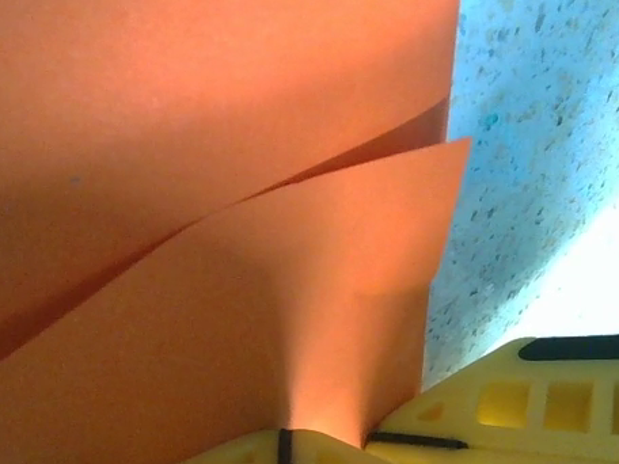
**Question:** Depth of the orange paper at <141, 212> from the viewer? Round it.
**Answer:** 0.06 metres

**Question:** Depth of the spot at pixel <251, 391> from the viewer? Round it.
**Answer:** 0.08 metres

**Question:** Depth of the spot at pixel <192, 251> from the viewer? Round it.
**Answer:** 0.06 metres

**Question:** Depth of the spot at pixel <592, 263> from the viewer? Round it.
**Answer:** 0.17 metres

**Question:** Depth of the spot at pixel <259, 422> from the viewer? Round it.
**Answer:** 0.08 metres

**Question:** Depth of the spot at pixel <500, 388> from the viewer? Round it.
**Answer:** 0.11 metres

